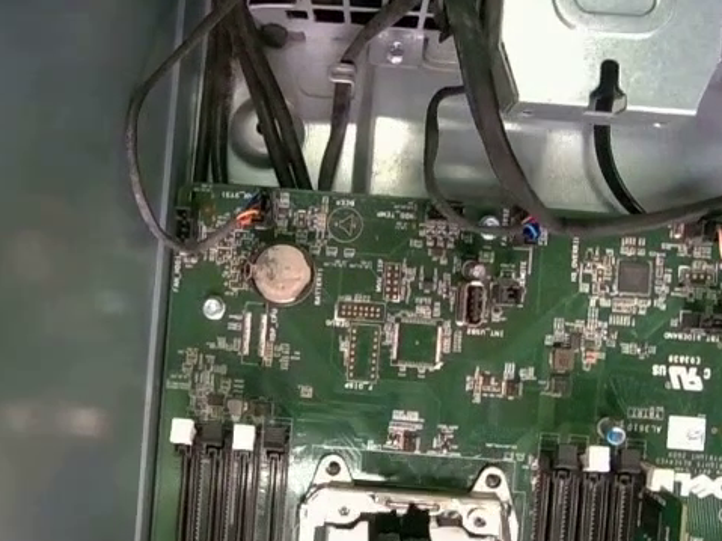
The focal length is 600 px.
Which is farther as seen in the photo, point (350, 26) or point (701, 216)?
point (350, 26)

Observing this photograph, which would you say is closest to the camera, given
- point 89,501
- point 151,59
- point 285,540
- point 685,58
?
point 685,58

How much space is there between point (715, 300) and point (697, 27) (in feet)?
0.372

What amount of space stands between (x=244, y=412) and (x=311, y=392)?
24mm

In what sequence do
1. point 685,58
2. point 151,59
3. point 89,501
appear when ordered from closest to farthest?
point 685,58 → point 89,501 → point 151,59

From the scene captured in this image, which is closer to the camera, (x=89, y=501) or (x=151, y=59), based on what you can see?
(x=89, y=501)

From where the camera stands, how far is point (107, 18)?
0.157 meters

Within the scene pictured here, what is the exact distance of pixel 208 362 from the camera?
21.0 cm

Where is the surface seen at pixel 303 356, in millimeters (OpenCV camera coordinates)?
(-20, 30, 210)

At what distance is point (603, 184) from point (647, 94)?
98mm

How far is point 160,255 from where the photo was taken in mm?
204

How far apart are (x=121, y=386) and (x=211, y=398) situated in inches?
1.41

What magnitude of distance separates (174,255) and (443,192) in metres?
0.101

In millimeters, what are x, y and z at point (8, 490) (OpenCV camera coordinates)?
(-75, 47, 124)

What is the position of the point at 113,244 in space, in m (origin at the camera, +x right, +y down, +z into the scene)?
(-0.071, -0.007, 0.170)

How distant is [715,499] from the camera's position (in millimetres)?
207

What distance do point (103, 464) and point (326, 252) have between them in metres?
0.098

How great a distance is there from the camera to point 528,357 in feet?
0.687

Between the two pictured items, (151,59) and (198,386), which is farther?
(198,386)

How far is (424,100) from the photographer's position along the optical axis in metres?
0.227

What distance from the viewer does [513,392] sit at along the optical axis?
0.208 metres

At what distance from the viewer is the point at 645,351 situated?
20.9 cm

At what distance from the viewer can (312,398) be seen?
0.209 m
